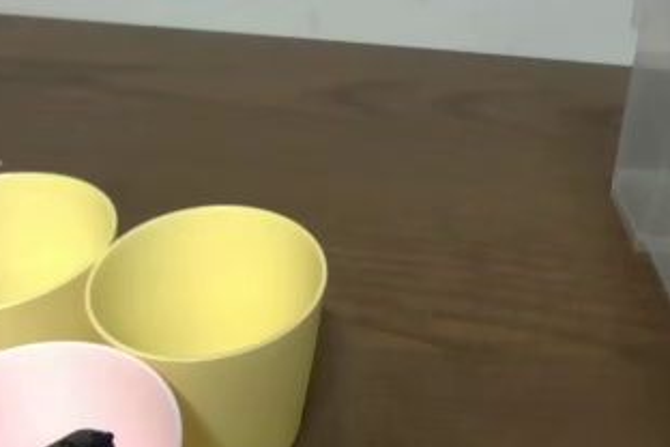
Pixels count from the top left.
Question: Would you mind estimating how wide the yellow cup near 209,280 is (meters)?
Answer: 0.063 m.

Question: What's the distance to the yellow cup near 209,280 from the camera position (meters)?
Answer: 0.274 m.

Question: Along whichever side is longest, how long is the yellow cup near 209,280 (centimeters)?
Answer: 9.5 cm.

